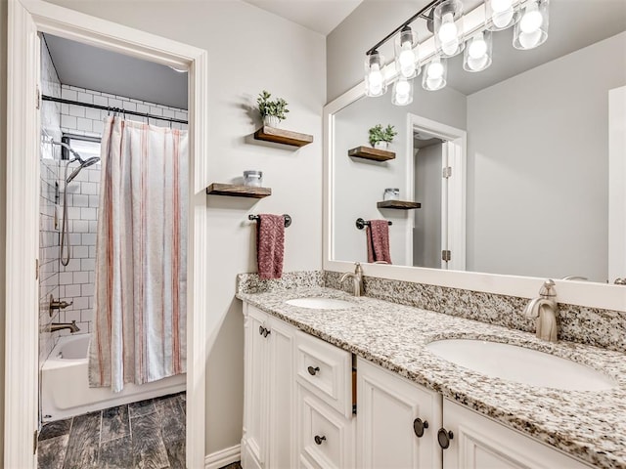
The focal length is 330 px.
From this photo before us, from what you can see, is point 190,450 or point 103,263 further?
point 103,263

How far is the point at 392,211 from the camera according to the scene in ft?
5.56

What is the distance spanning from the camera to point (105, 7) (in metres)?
1.48

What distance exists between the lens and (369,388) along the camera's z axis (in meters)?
0.90

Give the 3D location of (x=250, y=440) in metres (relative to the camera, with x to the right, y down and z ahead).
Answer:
(-0.31, 1.02, 1.61)

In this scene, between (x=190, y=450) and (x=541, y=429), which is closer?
(x=541, y=429)

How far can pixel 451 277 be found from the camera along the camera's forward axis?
1.33 m

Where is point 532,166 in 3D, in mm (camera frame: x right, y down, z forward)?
(735, -227, 1094)

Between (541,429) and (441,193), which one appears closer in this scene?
(541,429)

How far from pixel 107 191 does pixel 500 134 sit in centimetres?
238

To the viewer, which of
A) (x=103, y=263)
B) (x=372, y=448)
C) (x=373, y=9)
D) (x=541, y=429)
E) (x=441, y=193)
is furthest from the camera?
(x=103, y=263)

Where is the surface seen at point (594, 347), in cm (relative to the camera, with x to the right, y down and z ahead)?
(78, 31, 90)

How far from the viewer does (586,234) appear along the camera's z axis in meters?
0.97

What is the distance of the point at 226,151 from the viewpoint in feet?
5.77

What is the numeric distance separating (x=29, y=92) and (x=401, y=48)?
159 cm

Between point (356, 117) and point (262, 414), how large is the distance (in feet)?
5.29

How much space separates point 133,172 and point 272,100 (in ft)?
3.91

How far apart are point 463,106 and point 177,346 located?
2.41 m

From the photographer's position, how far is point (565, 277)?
1.00m

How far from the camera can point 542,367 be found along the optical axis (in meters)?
0.90

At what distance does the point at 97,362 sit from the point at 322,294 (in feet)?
5.43

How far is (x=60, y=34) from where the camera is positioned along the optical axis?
56.9 inches

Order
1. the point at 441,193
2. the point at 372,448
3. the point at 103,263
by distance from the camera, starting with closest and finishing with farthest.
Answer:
the point at 372,448, the point at 441,193, the point at 103,263
